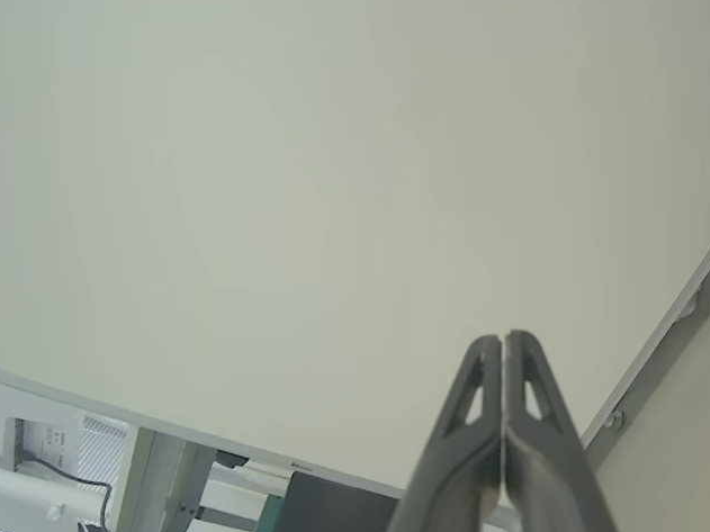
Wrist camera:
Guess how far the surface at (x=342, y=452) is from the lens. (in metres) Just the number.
0.879
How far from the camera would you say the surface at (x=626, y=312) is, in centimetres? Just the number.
72.2
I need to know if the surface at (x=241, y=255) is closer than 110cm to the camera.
Yes
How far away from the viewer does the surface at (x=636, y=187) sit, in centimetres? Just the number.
64.8
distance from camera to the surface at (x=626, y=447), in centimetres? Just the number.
82.5
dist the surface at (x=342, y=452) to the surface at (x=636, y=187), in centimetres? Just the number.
58.5
